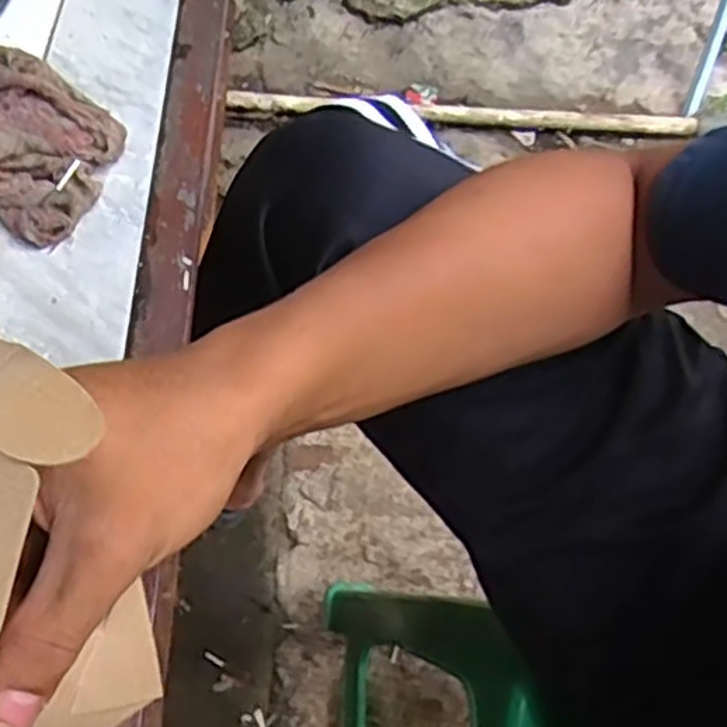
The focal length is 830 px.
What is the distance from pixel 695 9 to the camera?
5.149 feet

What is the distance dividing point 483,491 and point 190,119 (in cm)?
29.8

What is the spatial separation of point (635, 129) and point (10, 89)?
1225 mm

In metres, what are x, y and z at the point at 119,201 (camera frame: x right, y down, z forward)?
(-0.152, -0.101, 0.489)

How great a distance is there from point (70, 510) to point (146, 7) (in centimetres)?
45.0

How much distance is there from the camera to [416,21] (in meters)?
1.441

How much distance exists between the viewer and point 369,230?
42.5cm

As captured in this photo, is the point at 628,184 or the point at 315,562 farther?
the point at 315,562

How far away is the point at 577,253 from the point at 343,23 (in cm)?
121.0

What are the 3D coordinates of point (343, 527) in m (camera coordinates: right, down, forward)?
(-0.033, 0.204, 1.068)

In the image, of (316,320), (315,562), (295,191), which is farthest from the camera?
(315,562)

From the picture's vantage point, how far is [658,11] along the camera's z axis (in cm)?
155.4

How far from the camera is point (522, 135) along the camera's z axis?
1.437 meters

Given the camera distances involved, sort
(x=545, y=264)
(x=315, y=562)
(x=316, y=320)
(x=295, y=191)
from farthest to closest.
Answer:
(x=315, y=562)
(x=295, y=191)
(x=545, y=264)
(x=316, y=320)

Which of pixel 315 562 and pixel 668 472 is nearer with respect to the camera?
pixel 668 472

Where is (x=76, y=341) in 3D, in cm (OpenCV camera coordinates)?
(-16.2, -1.2, 44.3)

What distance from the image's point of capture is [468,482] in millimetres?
488

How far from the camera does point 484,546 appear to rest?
0.518 meters

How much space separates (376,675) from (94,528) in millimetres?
837

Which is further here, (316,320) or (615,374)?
(615,374)

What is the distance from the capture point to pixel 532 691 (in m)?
0.580

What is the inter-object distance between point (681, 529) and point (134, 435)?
339mm

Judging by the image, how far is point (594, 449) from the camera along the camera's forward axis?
1.513 ft
